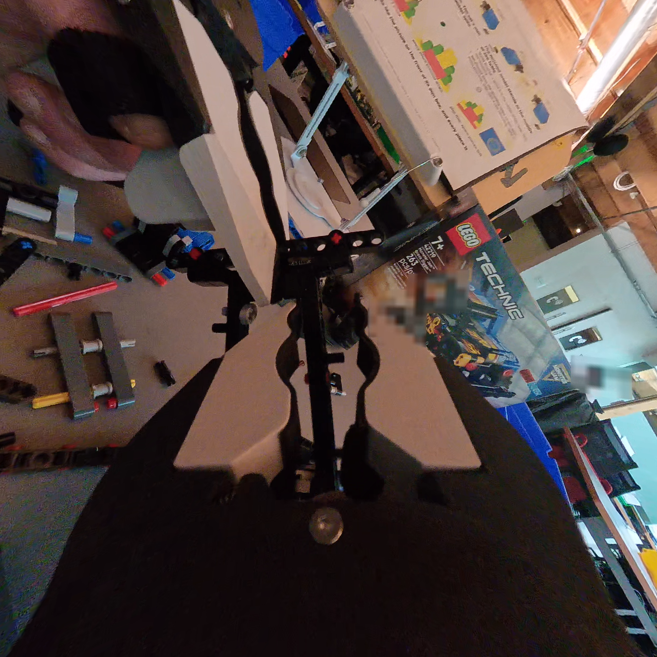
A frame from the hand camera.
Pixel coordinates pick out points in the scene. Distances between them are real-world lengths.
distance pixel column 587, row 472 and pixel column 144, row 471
94.9 inches.
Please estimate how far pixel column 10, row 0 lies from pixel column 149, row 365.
6.0 inches.
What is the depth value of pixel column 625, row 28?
100.9 inches.
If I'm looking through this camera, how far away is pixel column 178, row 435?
2.7 inches.
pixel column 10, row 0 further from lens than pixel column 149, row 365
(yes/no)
No.
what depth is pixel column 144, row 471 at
2.4 inches.
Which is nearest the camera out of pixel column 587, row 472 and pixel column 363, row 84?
Pixel column 363, row 84.
